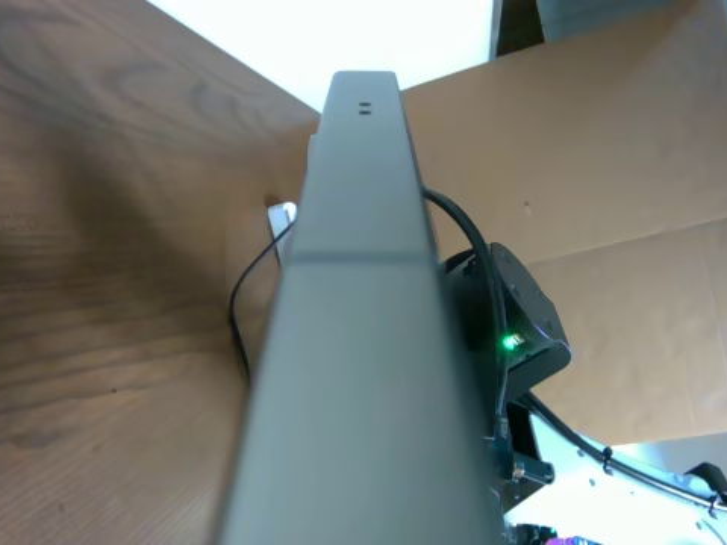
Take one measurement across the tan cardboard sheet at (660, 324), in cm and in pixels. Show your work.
Actual size ≈ 40.2 cm
Edge pixels: (647, 238), (678, 436)
Apparent size = √((678 - 647)² + (436 - 238)²) = 200 px
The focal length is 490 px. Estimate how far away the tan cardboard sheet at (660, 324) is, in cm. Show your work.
Depth = focal length × actual size / apparent size = 490 × 40.2 / 200 = 98.5 cm
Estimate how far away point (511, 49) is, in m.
0.968
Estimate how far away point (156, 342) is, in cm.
38.5
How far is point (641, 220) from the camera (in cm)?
94.7
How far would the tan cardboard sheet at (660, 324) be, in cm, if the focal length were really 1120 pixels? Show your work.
Depth = focal length × actual size / apparent size = 1120 × 40.2 / 200 = 225.1 cm
